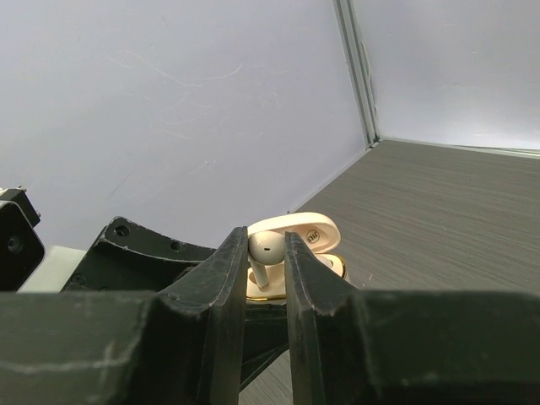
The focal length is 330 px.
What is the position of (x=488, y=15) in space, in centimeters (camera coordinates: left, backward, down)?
(-36.4, -54.7, -31.1)

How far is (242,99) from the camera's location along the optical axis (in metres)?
0.643

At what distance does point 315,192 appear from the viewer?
750 millimetres

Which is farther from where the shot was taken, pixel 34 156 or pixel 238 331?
pixel 34 156

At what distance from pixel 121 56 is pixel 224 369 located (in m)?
0.551

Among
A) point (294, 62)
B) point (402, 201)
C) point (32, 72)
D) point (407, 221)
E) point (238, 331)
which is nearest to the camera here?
point (238, 331)

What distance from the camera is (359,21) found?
0.734 metres

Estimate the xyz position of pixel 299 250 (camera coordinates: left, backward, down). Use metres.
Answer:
(-0.010, -0.119, 0.017)

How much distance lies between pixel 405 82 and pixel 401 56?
58mm

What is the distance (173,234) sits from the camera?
63.2 centimetres

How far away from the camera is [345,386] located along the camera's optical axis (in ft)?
0.145

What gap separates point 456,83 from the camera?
0.654 metres

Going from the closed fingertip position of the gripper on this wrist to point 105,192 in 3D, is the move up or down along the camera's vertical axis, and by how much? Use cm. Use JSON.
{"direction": "up", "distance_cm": 3.3}

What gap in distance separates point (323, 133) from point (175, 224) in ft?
1.326

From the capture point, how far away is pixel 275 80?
675mm

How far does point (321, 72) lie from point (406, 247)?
434 millimetres

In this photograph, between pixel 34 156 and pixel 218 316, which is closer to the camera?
pixel 218 316

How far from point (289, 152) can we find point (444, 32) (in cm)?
37.4

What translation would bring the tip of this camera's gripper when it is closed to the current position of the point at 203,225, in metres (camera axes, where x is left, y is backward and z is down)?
(0.133, -0.517, 0.030)

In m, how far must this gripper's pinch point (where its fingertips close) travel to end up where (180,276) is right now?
0.066

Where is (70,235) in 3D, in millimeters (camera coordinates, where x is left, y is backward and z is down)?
(324, -529, 55)

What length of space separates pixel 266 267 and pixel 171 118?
482 mm

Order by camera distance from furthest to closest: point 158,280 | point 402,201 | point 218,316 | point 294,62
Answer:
point 294,62, point 402,201, point 158,280, point 218,316

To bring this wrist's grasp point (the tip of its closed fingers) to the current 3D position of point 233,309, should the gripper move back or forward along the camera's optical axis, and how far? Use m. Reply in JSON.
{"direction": "back", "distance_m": 0.060}

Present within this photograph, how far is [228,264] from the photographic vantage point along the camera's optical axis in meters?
0.104

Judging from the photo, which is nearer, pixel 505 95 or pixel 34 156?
pixel 34 156

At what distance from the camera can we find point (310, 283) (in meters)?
0.088
